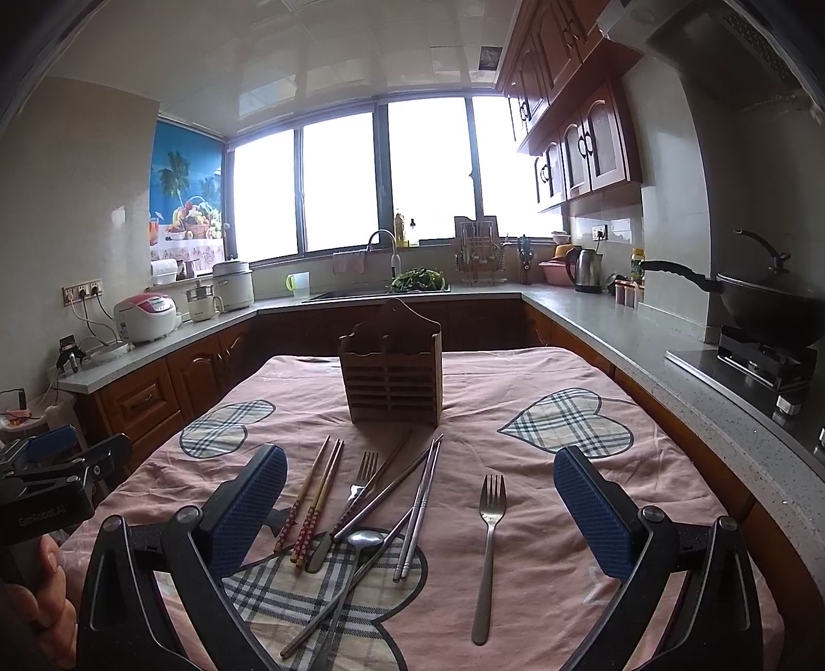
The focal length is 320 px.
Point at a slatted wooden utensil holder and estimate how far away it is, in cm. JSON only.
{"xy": [393, 381], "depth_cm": 46.3}
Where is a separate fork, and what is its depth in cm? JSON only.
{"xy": [489, 537], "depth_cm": 25.4}
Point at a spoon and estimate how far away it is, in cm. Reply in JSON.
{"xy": [363, 541], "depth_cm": 25.8}
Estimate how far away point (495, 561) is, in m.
0.229
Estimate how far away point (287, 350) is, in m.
1.656
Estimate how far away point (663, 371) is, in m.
0.446
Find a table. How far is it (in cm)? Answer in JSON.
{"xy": [670, 477], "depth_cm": 27.1}
